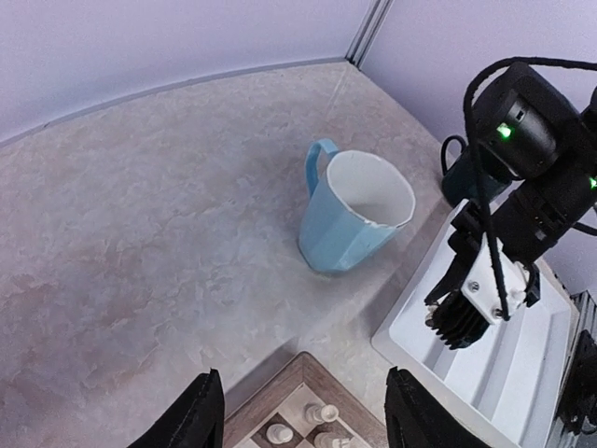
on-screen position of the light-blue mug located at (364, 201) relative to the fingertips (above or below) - Above
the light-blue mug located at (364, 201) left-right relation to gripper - Right
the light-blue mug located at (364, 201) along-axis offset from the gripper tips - 0.244 m
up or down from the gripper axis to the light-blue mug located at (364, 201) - Down
